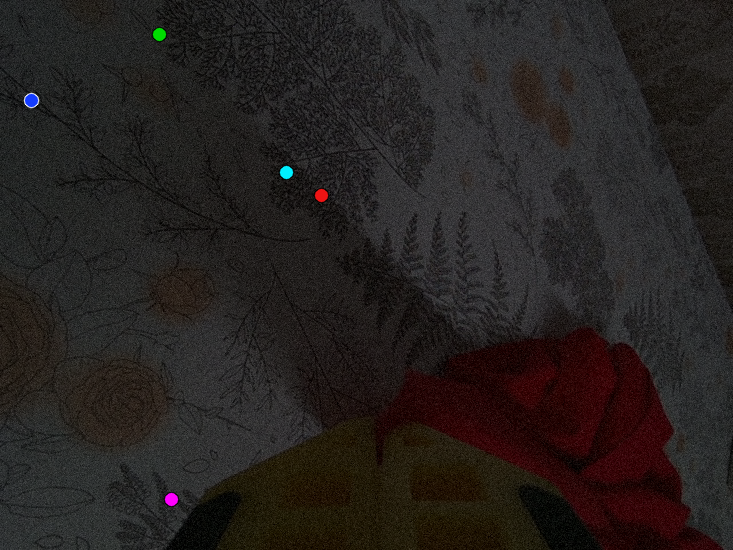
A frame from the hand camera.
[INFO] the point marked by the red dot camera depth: 187mm.
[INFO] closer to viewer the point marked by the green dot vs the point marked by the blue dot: The point marked by the blue dot.
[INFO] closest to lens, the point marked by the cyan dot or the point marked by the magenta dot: The point marked by the magenta dot.
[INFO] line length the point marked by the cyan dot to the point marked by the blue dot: 82mm.
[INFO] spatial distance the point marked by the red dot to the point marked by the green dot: 79mm.
